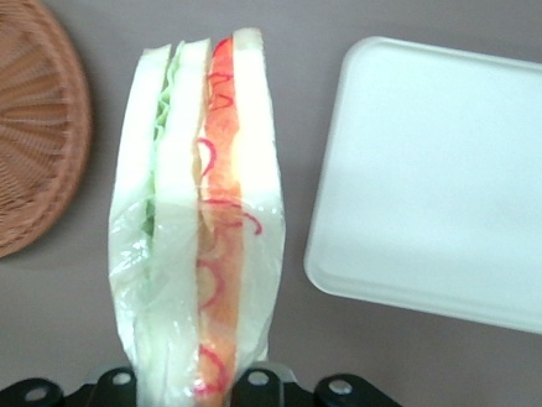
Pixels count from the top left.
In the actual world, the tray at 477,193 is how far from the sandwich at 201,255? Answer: Estimated: 445 millimetres.
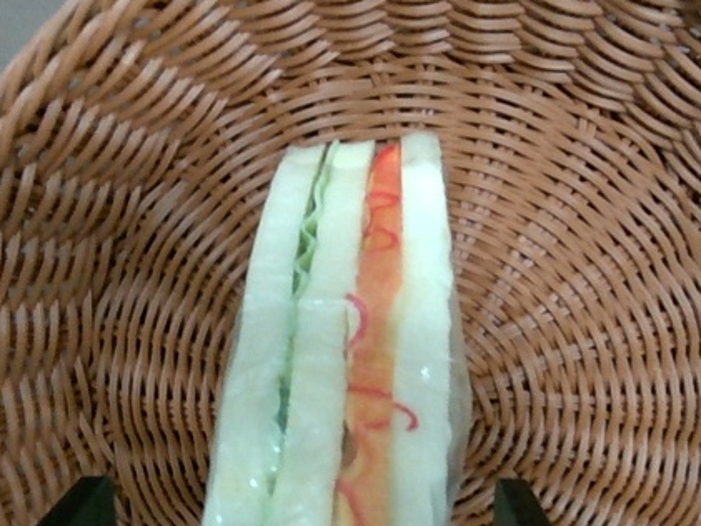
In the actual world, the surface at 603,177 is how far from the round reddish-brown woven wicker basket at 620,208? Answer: Estimated: 11 millimetres.
